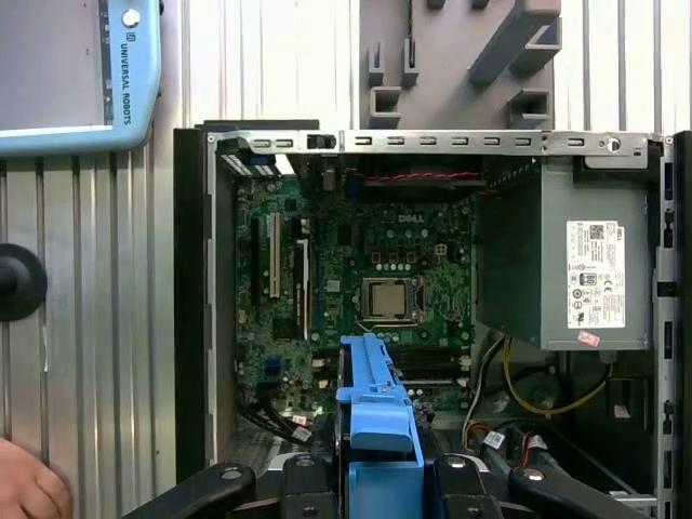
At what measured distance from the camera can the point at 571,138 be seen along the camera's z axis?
293mm

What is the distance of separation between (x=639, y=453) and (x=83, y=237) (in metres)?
0.560

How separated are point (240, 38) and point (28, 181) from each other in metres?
0.276

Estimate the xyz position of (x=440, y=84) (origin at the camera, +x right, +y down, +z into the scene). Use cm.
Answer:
(10.1, -19.1, 45.3)

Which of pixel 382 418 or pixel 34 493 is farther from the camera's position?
pixel 34 493

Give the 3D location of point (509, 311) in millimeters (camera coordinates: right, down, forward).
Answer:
(140, 41, 365)

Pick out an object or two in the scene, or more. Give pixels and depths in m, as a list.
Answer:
- motherboard (368, 269): 0.444 m
- bracket (380, 407): 0.130 m
- teach pendant (76, 75): 0.424 m

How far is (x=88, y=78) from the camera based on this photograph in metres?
0.423

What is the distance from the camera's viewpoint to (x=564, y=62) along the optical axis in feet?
1.517

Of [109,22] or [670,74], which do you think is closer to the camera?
[109,22]

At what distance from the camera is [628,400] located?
31.1 centimetres

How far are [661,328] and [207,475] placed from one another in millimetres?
321

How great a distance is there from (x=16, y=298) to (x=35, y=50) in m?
0.256

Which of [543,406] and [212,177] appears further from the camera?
[543,406]

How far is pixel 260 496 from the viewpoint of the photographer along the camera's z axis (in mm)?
103

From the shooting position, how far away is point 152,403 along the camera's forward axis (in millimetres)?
460

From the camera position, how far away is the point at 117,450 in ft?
1.514

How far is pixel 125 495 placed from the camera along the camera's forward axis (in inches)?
18.18
